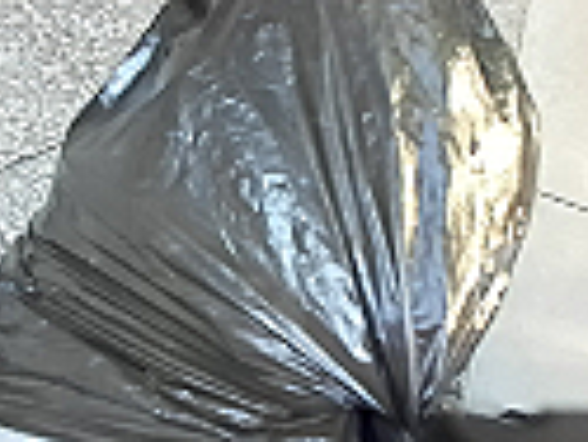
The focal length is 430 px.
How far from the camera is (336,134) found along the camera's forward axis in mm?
139

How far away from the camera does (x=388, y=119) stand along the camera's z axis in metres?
0.141

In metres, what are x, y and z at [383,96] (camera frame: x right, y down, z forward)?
(0.030, -0.042, 0.143)

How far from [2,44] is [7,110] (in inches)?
5.70

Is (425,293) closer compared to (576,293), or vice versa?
(425,293)

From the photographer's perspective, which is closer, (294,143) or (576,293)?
(294,143)

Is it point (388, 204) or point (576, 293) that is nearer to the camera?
point (388, 204)

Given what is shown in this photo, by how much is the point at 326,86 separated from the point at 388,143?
29 millimetres

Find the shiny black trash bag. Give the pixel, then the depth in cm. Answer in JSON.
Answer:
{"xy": [251, 199], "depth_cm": 13.8}

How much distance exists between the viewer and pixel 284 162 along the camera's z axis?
0.138 meters

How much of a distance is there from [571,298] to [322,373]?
4.592 ft

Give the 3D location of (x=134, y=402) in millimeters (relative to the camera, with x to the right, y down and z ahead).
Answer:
(-52, 59, 140)

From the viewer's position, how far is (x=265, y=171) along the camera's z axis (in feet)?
0.457

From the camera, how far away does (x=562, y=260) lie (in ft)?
4.112

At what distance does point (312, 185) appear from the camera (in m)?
0.134

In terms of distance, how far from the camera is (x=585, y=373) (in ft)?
3.983

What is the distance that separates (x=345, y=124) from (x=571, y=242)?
1409mm

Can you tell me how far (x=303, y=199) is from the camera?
0.133m
